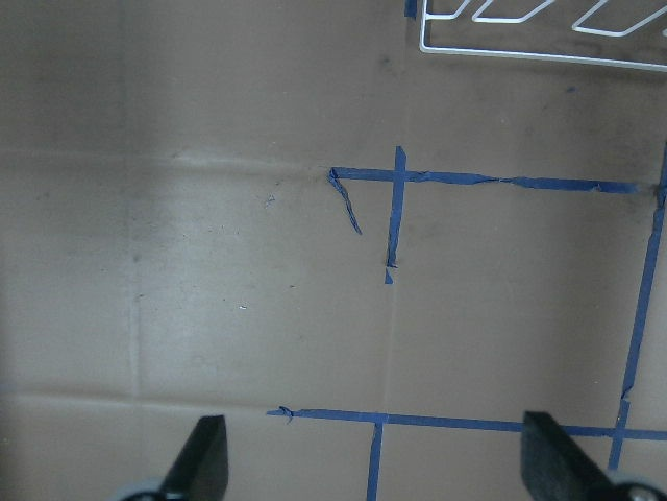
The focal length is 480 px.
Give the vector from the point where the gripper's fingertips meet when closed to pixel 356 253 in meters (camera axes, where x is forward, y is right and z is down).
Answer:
(0.296, 0.008, -0.055)

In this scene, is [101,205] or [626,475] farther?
[626,475]

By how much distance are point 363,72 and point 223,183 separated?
0.526ft

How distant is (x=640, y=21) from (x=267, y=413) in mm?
494

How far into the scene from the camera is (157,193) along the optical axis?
45.2 cm

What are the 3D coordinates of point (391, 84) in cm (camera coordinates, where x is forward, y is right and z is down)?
(42.7, 4.9, -14.7)

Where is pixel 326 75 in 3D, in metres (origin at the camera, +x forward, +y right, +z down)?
(0.428, -0.008, -0.154)

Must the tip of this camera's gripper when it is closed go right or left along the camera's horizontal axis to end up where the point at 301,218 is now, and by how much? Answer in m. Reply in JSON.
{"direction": "left", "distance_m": 0.043}

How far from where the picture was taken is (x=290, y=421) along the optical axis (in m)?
0.491

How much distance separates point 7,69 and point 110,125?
105 mm

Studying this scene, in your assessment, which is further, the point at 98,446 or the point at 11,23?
the point at 98,446

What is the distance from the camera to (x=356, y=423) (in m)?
0.488

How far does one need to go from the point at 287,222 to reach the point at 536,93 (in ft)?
0.819

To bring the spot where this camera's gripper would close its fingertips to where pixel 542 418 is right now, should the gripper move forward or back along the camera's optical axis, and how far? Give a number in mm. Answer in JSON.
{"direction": "back", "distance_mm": 22}

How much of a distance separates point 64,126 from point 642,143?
52.2cm

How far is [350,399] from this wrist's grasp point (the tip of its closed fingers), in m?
0.336

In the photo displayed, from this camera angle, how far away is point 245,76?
430 mm

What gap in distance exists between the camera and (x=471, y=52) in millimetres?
418

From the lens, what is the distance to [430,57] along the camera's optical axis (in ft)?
1.385

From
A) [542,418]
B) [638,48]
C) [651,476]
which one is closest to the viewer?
[542,418]

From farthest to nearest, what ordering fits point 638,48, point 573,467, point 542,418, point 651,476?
point 651,476 > point 638,48 > point 542,418 > point 573,467

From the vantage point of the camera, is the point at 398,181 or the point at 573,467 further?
the point at 398,181

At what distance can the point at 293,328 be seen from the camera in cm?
47.2

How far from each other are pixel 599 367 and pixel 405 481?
0.224 metres

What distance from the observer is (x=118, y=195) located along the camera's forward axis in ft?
1.488

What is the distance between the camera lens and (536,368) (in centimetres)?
47.2

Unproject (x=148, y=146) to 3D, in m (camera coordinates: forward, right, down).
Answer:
(0.444, -0.172, -0.095)
